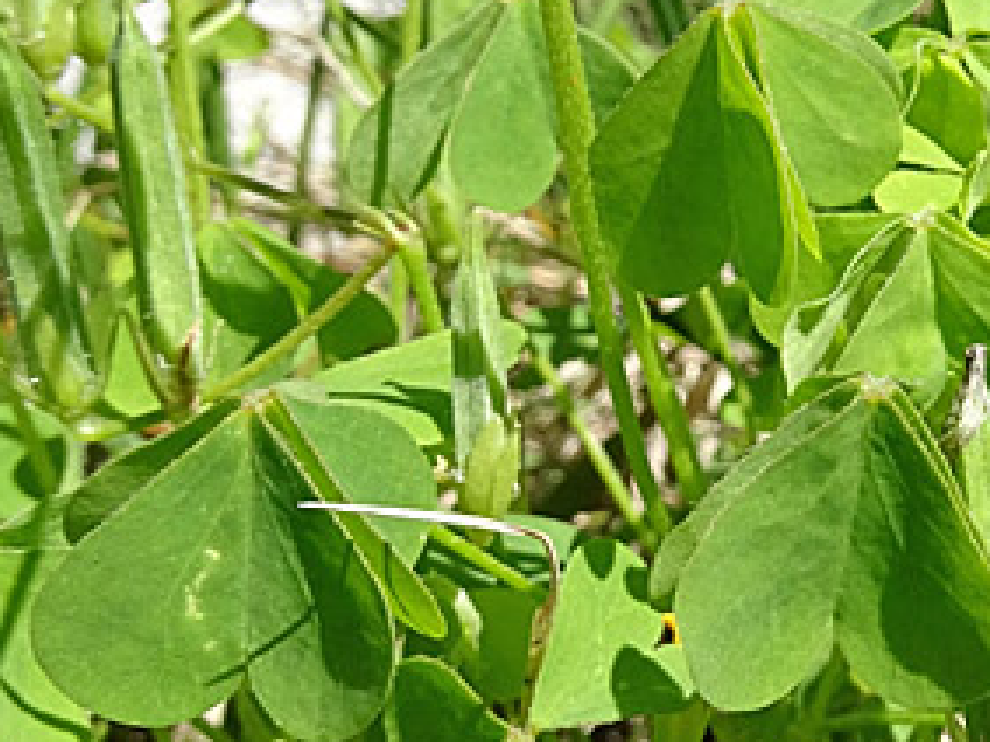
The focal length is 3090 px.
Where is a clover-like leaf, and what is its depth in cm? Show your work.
Pixel: (222, 593)
Edge pixels: (33, 631), (362, 565)
Size in pixels = sqrt((362 - 33)**2 + (631 - 565)**2) = 336 px
Physical size ~ 1.3 cm
Depth = focal length * physical size / size in pixels = 3090 * 1.3 / 336 = 12.0 cm
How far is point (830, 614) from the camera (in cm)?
11.8
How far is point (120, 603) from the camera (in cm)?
11.9
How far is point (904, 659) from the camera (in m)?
0.116
